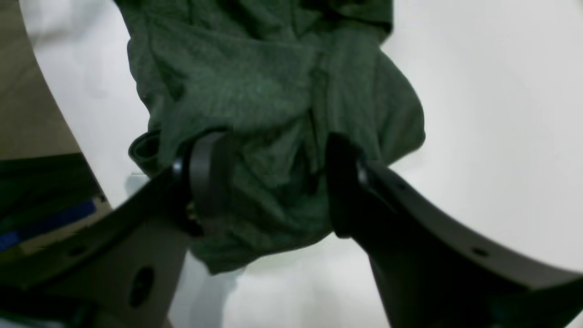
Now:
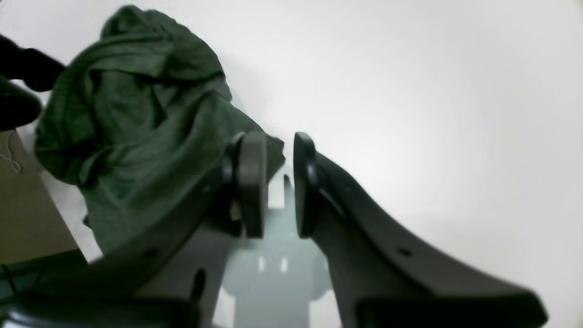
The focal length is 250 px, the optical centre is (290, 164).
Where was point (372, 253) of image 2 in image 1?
on the gripper
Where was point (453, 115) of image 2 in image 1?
[578, 152]
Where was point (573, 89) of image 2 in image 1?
out of view
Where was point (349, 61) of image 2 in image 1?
[512, 51]
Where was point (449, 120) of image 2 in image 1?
[572, 156]
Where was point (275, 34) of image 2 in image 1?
out of view
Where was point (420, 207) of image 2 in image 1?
[512, 231]
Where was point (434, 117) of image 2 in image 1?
[562, 148]
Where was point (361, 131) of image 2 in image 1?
[492, 139]
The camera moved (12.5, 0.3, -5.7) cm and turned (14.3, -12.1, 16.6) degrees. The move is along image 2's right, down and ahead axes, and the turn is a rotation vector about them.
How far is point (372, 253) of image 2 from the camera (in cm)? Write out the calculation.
Same point in image 1: it moves with the camera, so can't triangulate
Depth by eye ≈ 5.8 cm
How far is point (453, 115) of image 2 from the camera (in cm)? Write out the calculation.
Same point in image 1: (578, 152)
Lens distortion: too large to triangulate
Depth by eye ≈ 20.6 cm
